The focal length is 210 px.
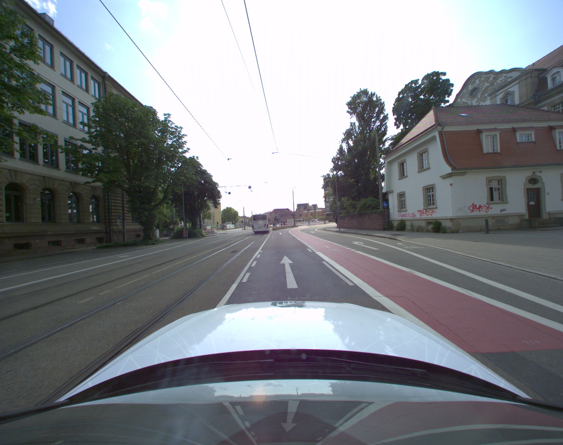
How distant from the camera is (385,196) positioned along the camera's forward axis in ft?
106

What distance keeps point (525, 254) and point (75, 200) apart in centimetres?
3174

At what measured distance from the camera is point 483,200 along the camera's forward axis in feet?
49.6

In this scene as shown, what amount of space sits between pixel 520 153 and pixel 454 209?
6440 mm

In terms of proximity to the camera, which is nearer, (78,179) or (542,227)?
(542,227)

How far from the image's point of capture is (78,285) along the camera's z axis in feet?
20.5

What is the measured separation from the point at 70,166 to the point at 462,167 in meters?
33.2

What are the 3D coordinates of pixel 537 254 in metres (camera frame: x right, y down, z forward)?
(8.46, 1.11, 7.06)

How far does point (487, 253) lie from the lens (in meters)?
7.86

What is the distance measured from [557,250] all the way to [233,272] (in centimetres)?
1111

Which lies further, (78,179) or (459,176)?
(78,179)

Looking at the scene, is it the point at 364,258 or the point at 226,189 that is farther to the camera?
the point at 226,189

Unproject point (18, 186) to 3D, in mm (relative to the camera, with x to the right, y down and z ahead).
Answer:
(-20275, -2605, 15995)

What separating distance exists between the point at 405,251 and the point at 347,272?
4937mm

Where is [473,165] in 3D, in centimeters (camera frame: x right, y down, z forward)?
(1313, -387, 1469)

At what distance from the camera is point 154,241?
22098 mm

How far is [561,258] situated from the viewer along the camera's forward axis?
252 inches

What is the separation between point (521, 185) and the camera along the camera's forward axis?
15.2 meters

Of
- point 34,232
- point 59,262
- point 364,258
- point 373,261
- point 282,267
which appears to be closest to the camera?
point 282,267

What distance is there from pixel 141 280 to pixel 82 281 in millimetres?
2092

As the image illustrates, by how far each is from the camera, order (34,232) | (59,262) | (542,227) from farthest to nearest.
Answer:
(34,232) → (542,227) → (59,262)

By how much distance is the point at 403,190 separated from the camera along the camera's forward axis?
2105 cm

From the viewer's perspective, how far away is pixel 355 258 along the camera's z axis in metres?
8.29
